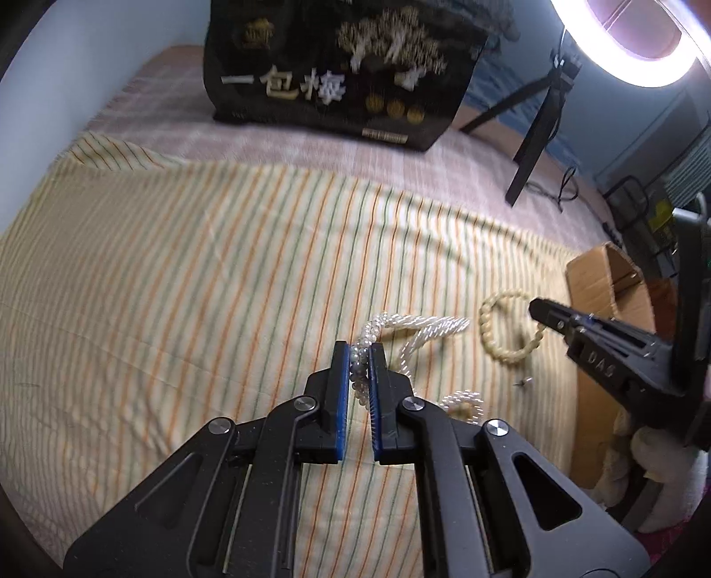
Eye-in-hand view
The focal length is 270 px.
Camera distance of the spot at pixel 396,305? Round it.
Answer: That's 18 centimeters.
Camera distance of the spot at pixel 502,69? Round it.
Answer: That's 82 centimeters.
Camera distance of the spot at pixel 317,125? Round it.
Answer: That's 23 centimeters.
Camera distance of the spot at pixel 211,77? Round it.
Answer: That's 17 centimeters.
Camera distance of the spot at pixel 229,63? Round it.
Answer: That's 16 centimeters.
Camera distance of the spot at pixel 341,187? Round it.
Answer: That's 21 centimeters.
